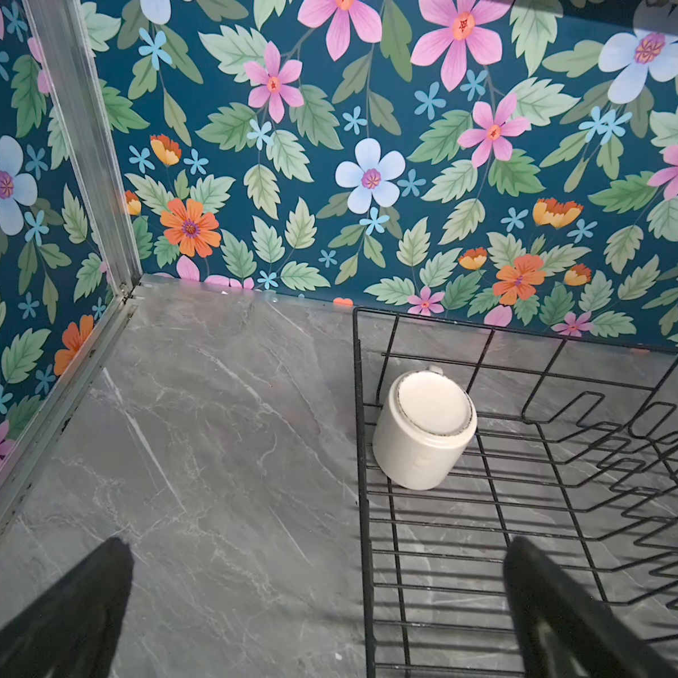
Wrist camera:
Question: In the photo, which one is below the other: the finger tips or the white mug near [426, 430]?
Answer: the finger tips

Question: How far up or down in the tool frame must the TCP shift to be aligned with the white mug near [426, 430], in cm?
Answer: 12.9 centimetres down

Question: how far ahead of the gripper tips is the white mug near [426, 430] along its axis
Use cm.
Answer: 20.3 centimetres

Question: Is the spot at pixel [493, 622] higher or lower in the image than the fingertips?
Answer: lower

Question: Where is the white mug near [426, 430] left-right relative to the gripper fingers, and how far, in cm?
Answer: 9.2 centimetres right

